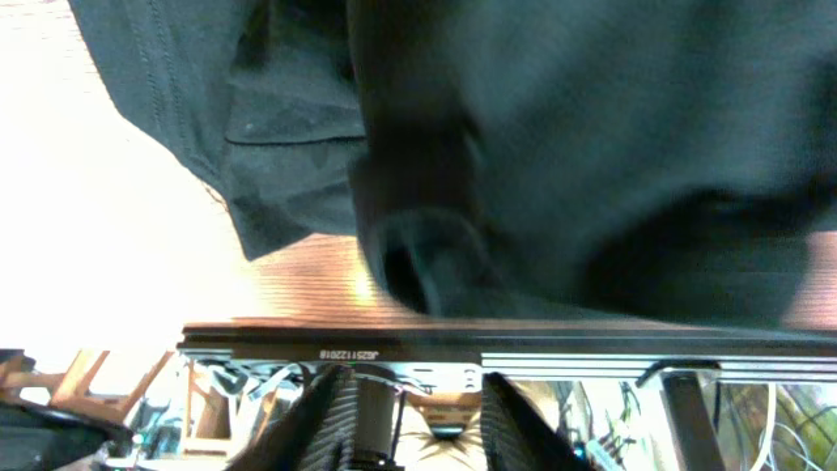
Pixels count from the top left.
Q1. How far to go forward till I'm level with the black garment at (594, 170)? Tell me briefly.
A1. 9.1cm forward.

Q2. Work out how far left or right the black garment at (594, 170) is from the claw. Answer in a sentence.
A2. I'd say 6.9cm to the right.

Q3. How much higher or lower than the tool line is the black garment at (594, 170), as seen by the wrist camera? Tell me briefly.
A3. A correction of 2.2cm up.

